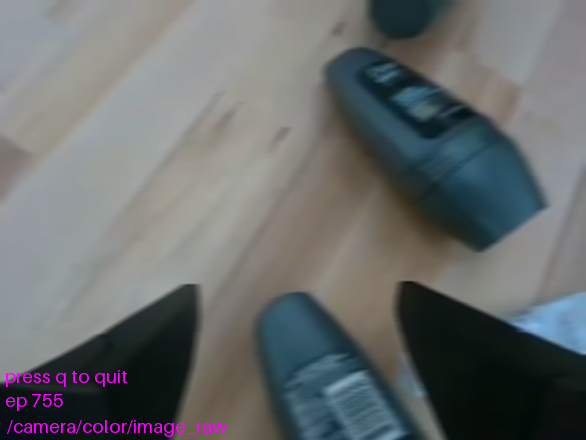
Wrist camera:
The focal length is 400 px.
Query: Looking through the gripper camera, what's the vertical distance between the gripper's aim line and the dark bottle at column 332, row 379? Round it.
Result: Down 4 centimeters.
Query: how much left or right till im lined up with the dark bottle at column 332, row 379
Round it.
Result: Right 1 centimeter.
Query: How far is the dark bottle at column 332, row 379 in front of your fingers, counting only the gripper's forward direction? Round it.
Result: 1 centimeter.
